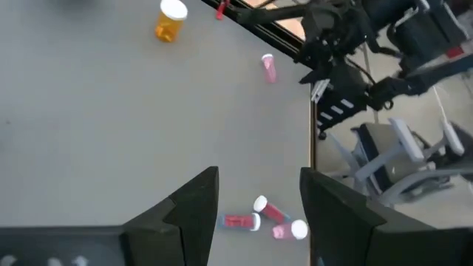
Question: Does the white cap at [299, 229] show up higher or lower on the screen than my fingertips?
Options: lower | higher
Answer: lower

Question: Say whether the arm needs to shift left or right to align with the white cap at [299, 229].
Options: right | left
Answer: right

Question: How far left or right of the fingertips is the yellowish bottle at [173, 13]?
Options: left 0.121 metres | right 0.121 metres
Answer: left 0.121 metres

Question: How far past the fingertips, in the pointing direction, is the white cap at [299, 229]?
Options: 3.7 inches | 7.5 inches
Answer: 7.5 inches

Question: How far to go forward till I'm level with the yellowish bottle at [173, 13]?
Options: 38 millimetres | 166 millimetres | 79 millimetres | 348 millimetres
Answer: 348 millimetres

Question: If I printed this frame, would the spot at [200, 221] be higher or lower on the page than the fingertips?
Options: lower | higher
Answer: lower

